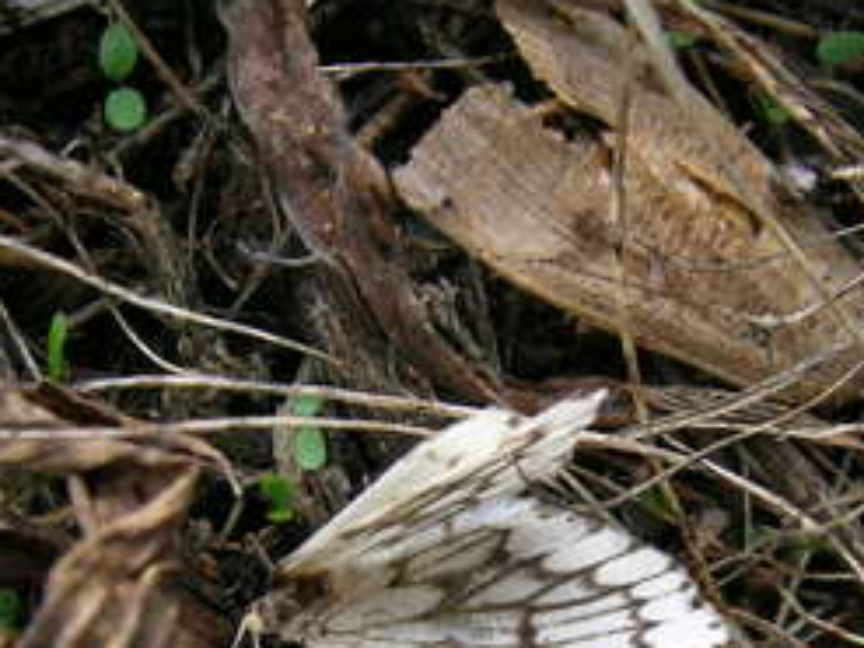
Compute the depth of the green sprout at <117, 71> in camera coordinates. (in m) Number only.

0.092

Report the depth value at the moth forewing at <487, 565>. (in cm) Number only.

9.0

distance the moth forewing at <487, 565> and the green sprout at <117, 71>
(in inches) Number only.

1.0

